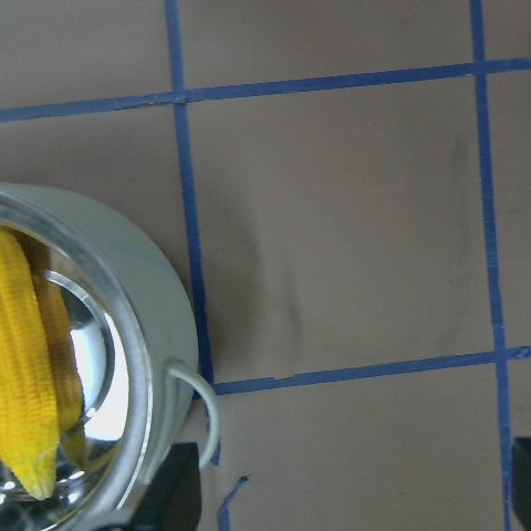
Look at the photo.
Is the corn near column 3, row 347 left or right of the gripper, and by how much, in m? 0.208 metres left or so.
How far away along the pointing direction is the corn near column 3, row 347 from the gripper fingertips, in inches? Looks like 6.2 inches.
